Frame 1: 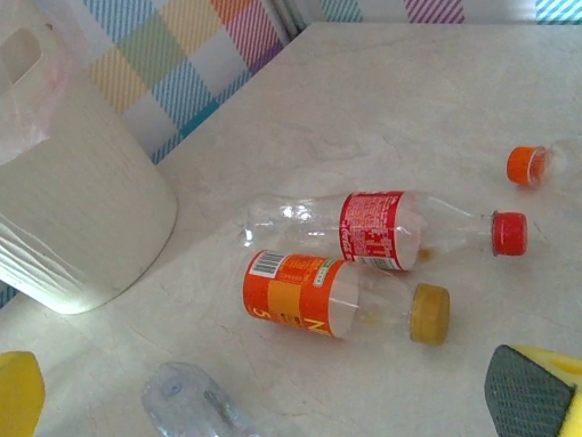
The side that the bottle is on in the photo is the right.
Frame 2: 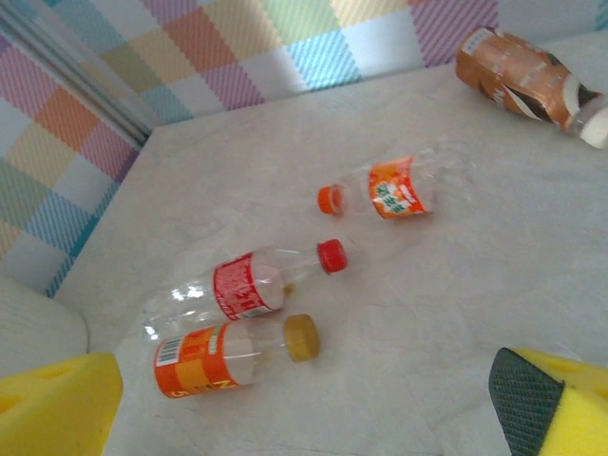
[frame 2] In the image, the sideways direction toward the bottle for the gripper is right.
